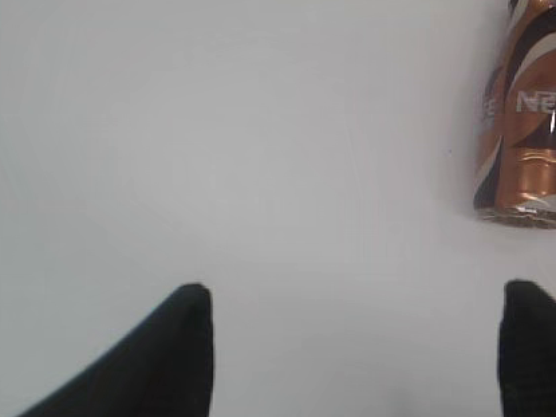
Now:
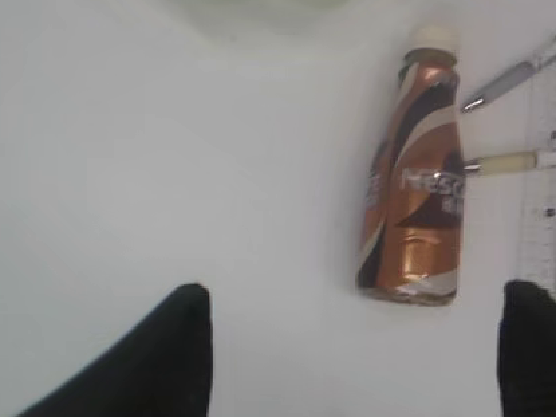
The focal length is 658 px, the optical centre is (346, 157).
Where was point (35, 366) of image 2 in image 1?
[178, 282]
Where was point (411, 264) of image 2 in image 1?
[530, 184]
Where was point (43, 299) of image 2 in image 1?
[183, 223]
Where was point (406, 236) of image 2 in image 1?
[523, 156]
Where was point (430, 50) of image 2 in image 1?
out of view
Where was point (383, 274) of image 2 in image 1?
[501, 194]
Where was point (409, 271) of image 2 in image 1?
[528, 190]
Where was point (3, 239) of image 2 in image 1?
[146, 169]
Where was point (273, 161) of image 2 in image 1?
[387, 94]
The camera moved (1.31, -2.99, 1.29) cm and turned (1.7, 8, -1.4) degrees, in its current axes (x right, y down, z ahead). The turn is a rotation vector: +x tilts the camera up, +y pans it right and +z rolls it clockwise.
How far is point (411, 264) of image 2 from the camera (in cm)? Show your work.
In image 1: (530, 184)
Lens distortion: small
With the camera's turn undone = (530, 184) rotated by (-1.7, -8, 1.4) degrees = (433, 206)
Shift in y = 206 - 264 = -58 px
Pixels from centre = 206 - 157 = 49 px
Depth = (focal length * move down - pixels from centre * move ahead) / shift = (658 * (-2.99) - 49 * 1.29) / (-58) = (-1967.42 - 63.21) / (-58) = -2030.63 / (-58) = 35.0 cm
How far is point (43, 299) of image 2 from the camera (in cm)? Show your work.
In image 1: (183, 223)
Lens distortion: small
With the camera's turn undone = (183, 223) rotated by (-1.7, -8, 1.4) degrees = (79, 241)
Shift in y = 241 - 299 = -58 px
Pixels from centre = 241 - 157 = 84 px
Depth = (focal length * move down - pixels from centre * move ahead) / shift = (658 * (-2.99) - 84 * 1.29) / (-58) = (-1967.42 - 108.36) / (-58) = -2075.78 / (-58) = 35.8 cm
